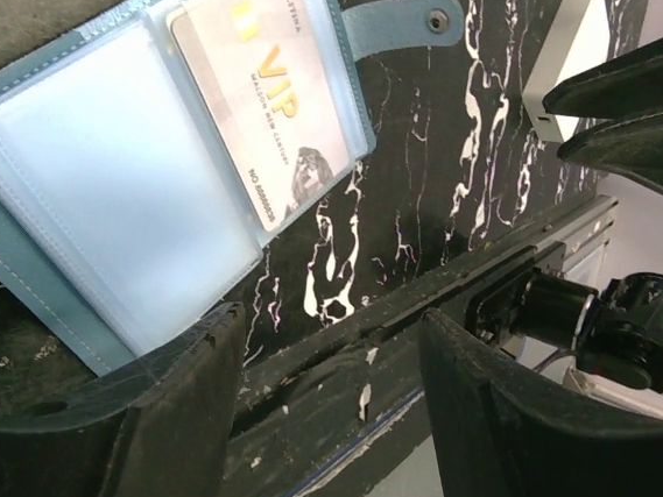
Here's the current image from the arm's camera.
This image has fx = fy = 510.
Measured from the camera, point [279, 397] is 264mm away.
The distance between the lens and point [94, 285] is 155mm.
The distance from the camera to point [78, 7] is 143mm.
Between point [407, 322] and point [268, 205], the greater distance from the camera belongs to point [407, 322].
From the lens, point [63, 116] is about 137mm away.
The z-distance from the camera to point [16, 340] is 153mm.
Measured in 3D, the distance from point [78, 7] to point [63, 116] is 33mm.
